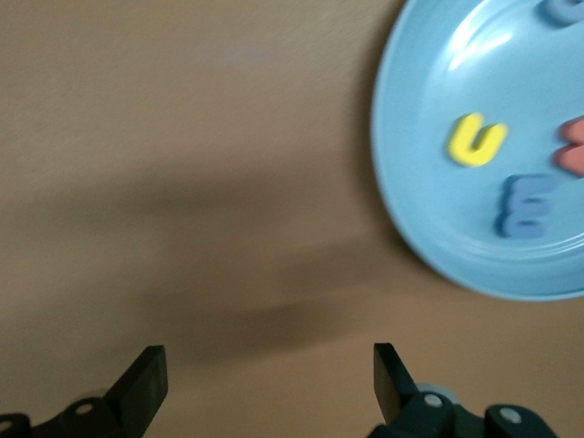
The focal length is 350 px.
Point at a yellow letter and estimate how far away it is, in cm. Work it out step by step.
Location: (470, 140)
Edges: (453, 131), (497, 151)
Apparent span = √((497 − 453)² + (151 − 131)²) = 48 px
Actual span ≈ 2.5 cm
Depth = focal length × actual span / apparent span = 350 × 2.5 / 48 = 18.2 cm
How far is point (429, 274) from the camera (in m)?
0.216
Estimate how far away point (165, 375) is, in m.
0.150
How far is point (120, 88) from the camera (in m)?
0.183
